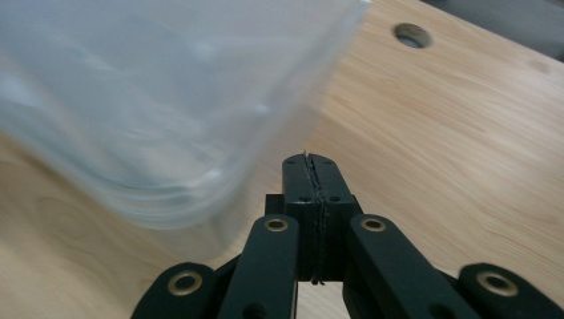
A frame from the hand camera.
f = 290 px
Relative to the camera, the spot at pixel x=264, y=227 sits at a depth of 7.3 centimeters.
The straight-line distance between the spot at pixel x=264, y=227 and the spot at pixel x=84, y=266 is 17.0 centimeters.
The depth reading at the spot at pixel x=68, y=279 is 17.7 centimeters.
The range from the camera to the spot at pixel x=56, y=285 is 17.5 centimeters.
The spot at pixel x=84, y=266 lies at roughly 18.2 centimeters from the camera.
